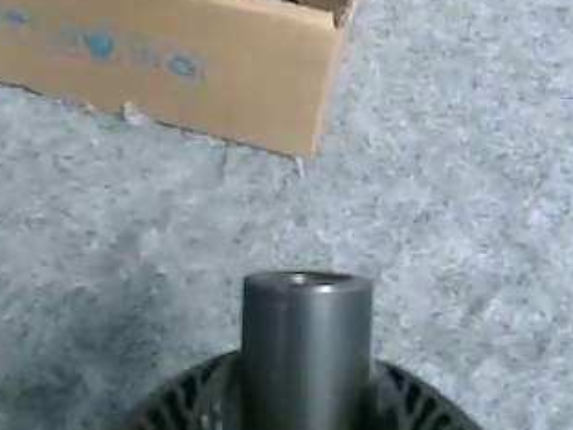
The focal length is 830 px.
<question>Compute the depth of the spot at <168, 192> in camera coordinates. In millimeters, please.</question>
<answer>Roughly 224 mm from the viewpoint.</answer>
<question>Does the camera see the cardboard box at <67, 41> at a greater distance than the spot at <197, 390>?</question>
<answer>yep</answer>
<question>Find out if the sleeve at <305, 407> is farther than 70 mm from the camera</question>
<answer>yep</answer>
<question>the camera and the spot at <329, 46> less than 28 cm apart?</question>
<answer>yep</answer>
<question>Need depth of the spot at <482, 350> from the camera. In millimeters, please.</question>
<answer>That's 203 mm.</answer>
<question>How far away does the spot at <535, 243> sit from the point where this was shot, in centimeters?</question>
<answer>I'd estimate 22.4 cm.</answer>
